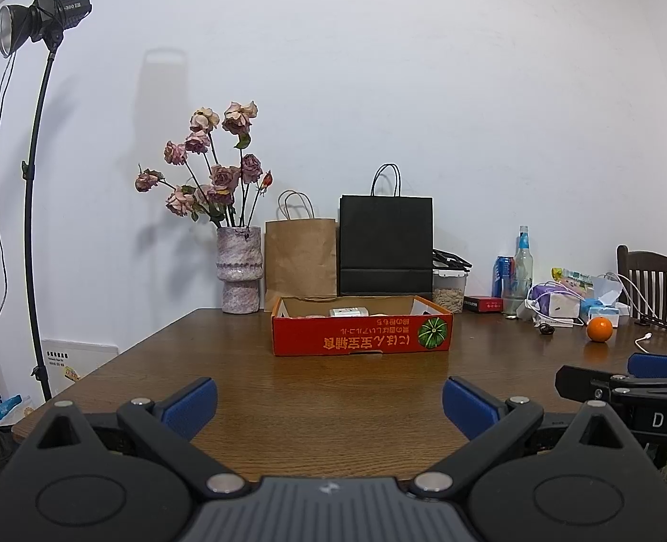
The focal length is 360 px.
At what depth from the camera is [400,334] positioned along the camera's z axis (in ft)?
2.033

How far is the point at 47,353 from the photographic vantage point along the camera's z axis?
41.95 inches

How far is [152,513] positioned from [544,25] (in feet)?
5.521

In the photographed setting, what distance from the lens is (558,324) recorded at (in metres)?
0.780

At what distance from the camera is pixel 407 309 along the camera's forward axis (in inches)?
33.51

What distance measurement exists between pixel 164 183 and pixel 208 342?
56.1cm

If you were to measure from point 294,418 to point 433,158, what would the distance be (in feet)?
2.979

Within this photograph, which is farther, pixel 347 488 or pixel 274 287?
pixel 274 287

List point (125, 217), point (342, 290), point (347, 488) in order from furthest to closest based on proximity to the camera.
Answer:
point (125, 217) > point (342, 290) > point (347, 488)

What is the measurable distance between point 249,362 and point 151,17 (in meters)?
1.325

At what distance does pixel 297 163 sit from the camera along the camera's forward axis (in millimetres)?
1037

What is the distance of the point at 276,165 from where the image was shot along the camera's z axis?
1037mm

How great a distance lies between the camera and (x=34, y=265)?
104.4 cm

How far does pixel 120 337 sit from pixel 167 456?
49.36 inches

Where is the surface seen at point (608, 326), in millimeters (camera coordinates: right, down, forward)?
(617, 112, 614)

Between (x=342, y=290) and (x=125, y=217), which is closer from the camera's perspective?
(x=342, y=290)

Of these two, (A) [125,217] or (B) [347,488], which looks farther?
(A) [125,217]

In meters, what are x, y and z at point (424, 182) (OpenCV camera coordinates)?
(0.278, -0.273, 1.046)

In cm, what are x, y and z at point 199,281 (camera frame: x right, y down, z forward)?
(-42.2, 2.9, 106.6)

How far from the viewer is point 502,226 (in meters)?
1.059

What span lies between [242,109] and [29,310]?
0.786 meters

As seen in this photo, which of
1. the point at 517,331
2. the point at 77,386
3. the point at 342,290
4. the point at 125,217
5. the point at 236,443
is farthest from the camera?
the point at 125,217

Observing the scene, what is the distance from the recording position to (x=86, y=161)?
1.019 m
